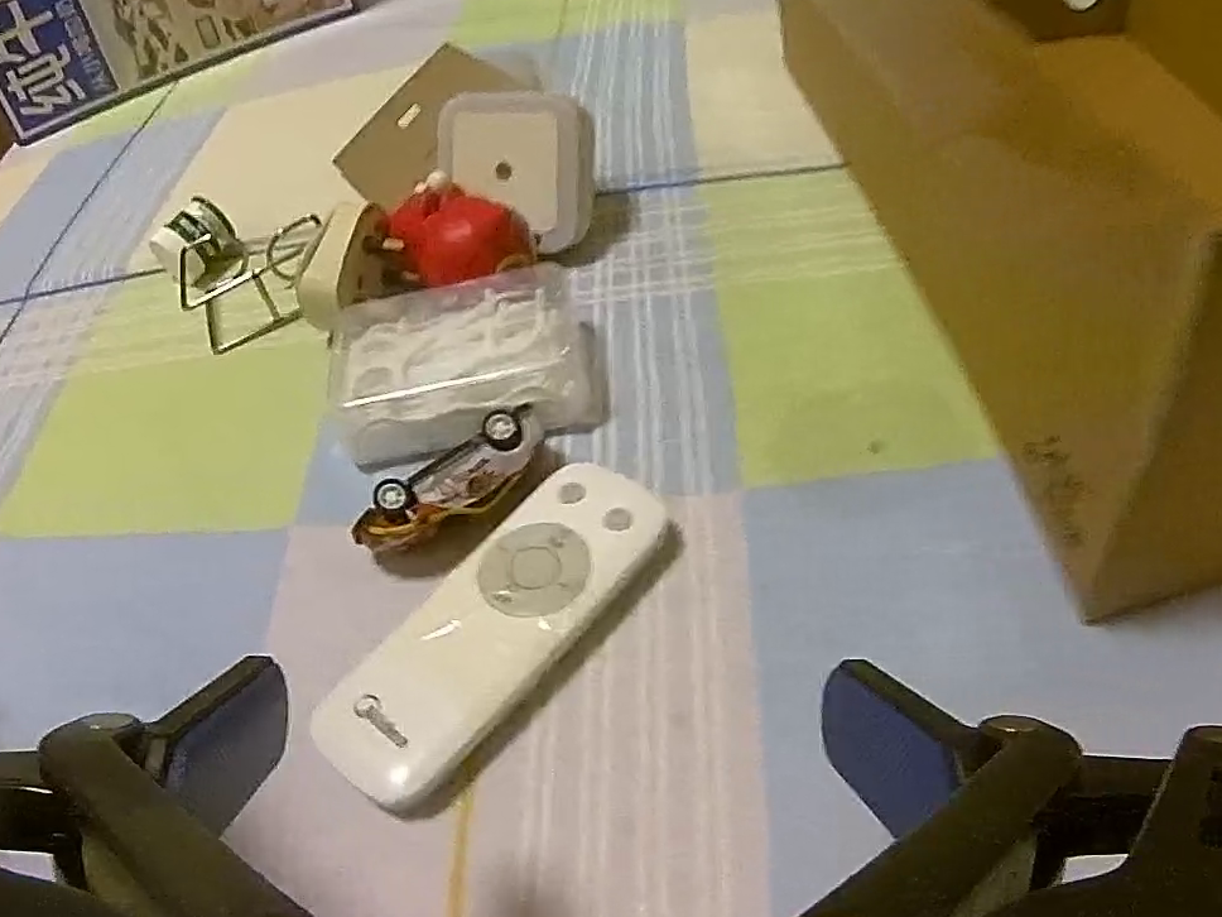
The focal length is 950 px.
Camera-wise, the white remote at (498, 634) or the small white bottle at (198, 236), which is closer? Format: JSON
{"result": "white remote"}
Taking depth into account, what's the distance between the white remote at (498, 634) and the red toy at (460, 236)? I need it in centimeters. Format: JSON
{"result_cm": 15.1}
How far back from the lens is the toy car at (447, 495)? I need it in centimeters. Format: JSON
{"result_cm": 27.0}
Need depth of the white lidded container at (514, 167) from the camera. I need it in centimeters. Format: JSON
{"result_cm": 36.2}
